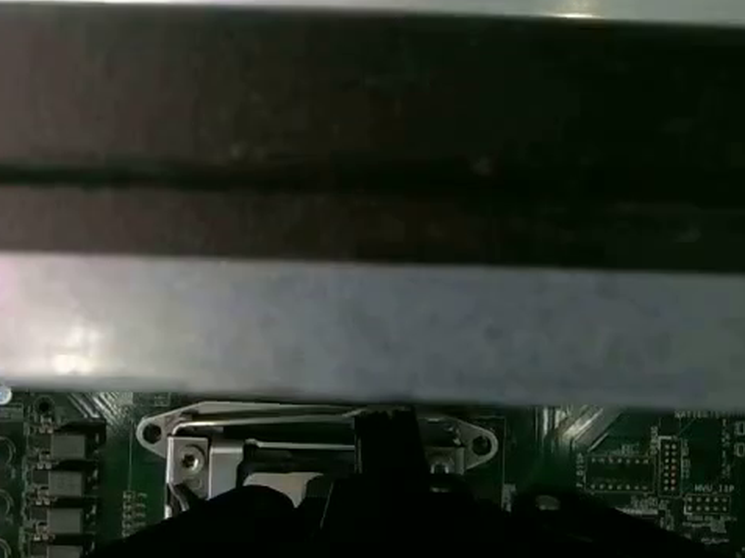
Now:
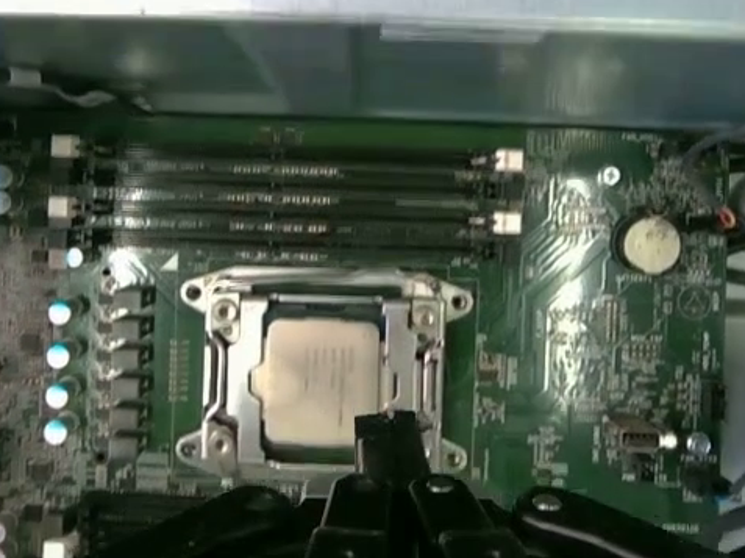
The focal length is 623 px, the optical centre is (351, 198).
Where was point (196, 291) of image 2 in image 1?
[155, 431]
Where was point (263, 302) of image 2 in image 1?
[237, 449]
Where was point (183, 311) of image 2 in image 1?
[139, 457]
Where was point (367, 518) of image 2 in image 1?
on the gripper
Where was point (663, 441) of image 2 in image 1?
out of view
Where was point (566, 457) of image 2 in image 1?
out of view
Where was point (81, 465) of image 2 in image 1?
out of view
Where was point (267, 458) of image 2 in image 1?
out of view
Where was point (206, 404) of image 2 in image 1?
out of view
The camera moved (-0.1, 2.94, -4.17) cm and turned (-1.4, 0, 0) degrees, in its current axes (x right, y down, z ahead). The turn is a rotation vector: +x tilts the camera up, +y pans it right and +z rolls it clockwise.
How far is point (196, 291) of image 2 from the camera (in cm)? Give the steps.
Match in image 1: (155, 431)
Lens distortion: small
With the camera's turn undone = (155, 431) rotated by (1.4, 0, 0) degrees = (157, 414)
Disparity in y = 414 − 291 = 123 px
Pixels from centre = 414 − 198 = 216 px
Depth = (focal length × move down − pixels from centre × move ahead) / disparity = (623 × 2.94 − 216 × (-4.17)) / 123 = (1831.62 − (-900.72)) / 123 = 2732.34 / 123 = 22.2 cm
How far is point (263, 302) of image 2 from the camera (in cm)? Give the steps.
Match in image 1: (237, 449)
Lens distortion: small
With the camera's turn undone = (237, 449) rotated by (1.4, 0, 0) degrees = (238, 431)
Disparity in y = 431 − 302 = 129 px
Pixels from centre = 431 − 198 = 233 px
Depth = (focal length × move down − pixels from centre × move ahead) / disparity = (623 × 2.94 − 233 × (-4.17)) / 129 = (1831.62 − (-971.61)) / 129 = 2803.23 / 129 = 21.7 cm
